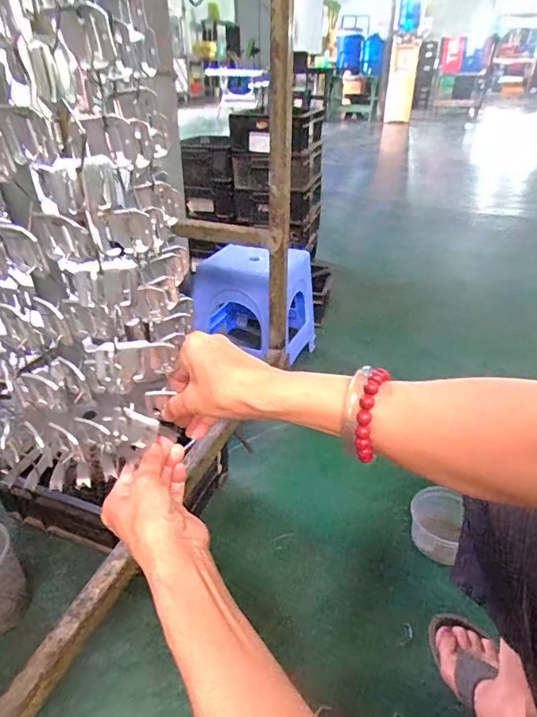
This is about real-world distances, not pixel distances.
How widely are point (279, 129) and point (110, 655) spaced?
82.3 cm

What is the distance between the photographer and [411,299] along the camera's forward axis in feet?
5.096

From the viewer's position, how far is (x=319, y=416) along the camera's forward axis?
0.318 m

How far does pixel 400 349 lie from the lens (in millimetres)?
1491

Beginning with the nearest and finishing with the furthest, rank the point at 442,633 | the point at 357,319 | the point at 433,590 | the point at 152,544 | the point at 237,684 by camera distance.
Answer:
the point at 237,684 → the point at 152,544 → the point at 442,633 → the point at 433,590 → the point at 357,319

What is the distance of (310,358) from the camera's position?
1407 mm

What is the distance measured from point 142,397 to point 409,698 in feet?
1.762

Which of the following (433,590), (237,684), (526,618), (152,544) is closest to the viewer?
(237,684)

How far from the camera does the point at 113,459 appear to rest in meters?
0.401

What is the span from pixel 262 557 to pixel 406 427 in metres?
0.575

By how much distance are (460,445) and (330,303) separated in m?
1.170

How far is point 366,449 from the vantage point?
0.305m

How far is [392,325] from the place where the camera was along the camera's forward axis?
1.512 metres

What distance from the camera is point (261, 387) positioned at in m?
0.330

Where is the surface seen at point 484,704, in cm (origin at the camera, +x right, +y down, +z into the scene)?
(24.4, 39.2, 53.1)

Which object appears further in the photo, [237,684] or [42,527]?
[42,527]

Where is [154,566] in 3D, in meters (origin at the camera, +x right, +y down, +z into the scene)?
(-0.080, 0.145, 0.327)

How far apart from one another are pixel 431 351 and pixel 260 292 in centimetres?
73.3

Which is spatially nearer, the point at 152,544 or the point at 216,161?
the point at 152,544

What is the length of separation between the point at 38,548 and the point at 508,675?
0.687 metres

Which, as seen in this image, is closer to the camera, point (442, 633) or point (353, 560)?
point (442, 633)

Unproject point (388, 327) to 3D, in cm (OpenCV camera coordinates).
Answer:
(38.5, -10.1, 151.0)

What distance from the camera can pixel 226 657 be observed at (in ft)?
0.943
